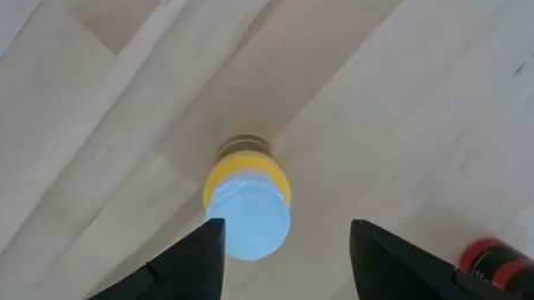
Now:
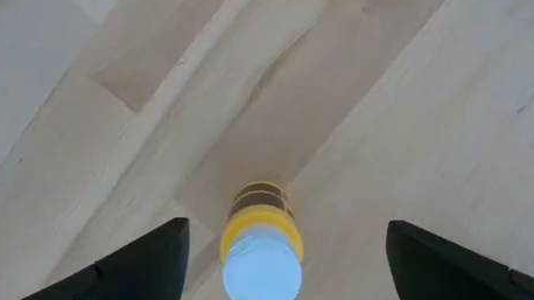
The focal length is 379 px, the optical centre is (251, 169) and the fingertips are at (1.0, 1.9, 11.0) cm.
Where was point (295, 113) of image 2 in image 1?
[284, 64]
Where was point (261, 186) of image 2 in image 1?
[247, 136]
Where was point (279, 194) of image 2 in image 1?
[265, 144]
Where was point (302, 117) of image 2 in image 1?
[291, 68]
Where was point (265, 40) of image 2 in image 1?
out of view
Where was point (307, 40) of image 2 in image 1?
out of view
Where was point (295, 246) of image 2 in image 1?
[283, 193]
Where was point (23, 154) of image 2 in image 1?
out of view
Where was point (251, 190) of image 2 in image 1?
[236, 140]
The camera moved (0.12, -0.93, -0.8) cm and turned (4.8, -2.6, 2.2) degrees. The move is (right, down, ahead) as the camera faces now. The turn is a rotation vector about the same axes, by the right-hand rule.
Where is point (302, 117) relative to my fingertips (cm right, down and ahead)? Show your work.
In image 1: (291, 68)
Lens distortion: small
With the camera's turn undone = (291, 68) rotated by (-4.8, 2.6, -2.2) degrees = (304, 99)
Shift in y = 99 − 117 = -18 px
Pixels from centre = 99 − 169 = -70 px
Depth = (focal length × move down − pixels from centre × move ahead) / shift = (379 × (-0.93) − (-70) × (-0.8)) / (-18) = (-352.47 − 56) / (-18) = -408.47 / (-18) = 22.7 cm
Right of the camera = (x − centre x) × depth / focal length = (302 − 251) × 22.7 / 379 = 3.1 cm
Down from the camera = (y − centre y) × depth / focal length = (117 − 169) × 22.7 / 379 = -3.1 cm
Offset = (right, down, depth) − fingertips = (3.1, -3.1, 22.7) − (1.0, 1.9, 11.0) = (2.1, -5.0, 11.7) cm
Would the fingertips close on that exact spot? no
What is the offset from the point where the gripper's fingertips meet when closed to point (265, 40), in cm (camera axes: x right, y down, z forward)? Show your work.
In image 1: out of view, so can't triangulate
Estimated depth ≈ 21.2 cm
Right of the camera = (x − centre x) × depth / focal length = (265 − 251) × 21.2 / 379 = 0.8 cm
Down from the camera = (y − centre y) × depth / focal length = (40 − 169) × 21.2 / 379 = -7.2 cm
Offset = (right, down, depth) − fingertips = (0.8, -7.2, 21.2) − (1.0, 1.9, 11.0) = (-0.2, -9.1, 10.2) cm
Would the fingertips close on that exact spot? no
